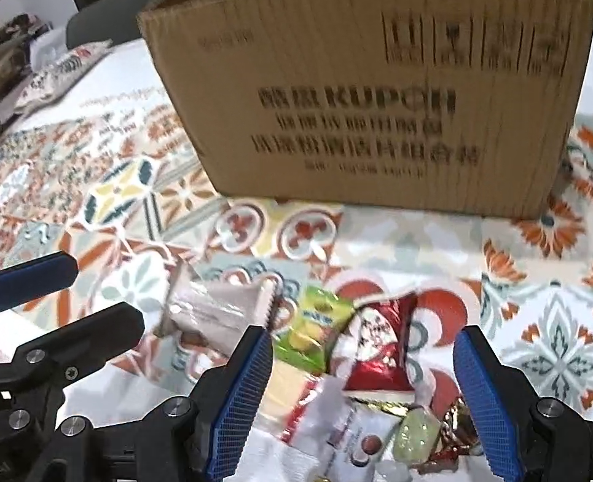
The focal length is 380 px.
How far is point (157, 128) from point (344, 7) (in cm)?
30.8

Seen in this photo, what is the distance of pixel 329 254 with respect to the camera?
23.1 centimetres

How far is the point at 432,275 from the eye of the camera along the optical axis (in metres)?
0.205

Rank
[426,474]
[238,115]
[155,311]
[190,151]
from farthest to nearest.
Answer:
[190,151]
[155,311]
[238,115]
[426,474]

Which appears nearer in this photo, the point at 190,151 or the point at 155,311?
the point at 155,311

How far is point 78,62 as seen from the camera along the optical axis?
2.057 ft

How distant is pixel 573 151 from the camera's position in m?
0.233

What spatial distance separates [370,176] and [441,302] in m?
0.084

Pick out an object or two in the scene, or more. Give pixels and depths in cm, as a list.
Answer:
- green packet (311, 324): 19.2 cm
- pale pink wrapped pastry (216, 306): 20.2 cm
- red packet (382, 343): 16.9 cm

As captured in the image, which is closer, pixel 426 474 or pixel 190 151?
pixel 426 474

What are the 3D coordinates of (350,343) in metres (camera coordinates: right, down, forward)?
(0.027, 0.054, 0.194)

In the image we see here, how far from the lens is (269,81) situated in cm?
18.2

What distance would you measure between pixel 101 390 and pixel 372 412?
6.80 inches

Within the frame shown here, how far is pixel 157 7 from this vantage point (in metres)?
0.180

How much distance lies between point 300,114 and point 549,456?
7.30 inches

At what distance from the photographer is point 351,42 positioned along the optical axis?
0.150 meters

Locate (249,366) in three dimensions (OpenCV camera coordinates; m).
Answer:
(-0.014, 0.036, 0.105)

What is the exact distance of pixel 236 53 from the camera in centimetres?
17.3
